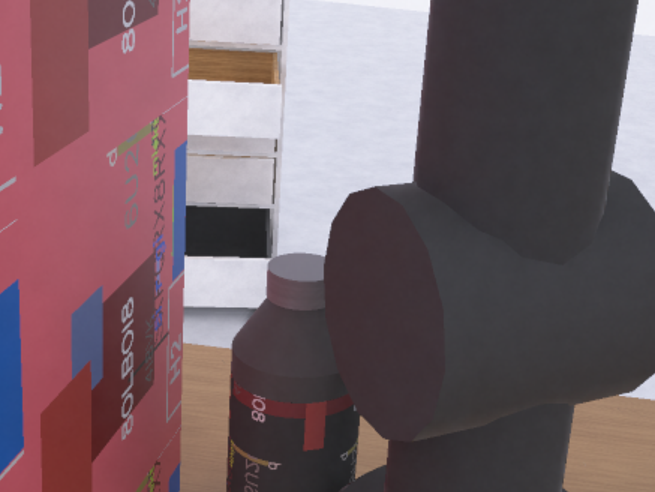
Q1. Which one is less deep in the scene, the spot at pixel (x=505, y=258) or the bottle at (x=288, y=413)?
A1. The spot at pixel (x=505, y=258).

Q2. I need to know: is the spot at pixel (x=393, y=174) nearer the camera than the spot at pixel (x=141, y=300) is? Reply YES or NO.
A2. NO.

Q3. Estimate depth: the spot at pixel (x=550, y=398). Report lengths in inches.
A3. 17 inches.

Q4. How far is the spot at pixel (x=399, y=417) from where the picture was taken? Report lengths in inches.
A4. 17 inches.

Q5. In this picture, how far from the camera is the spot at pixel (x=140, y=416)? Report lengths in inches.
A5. 19 inches.

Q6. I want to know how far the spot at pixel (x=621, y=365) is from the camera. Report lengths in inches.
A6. 17 inches.

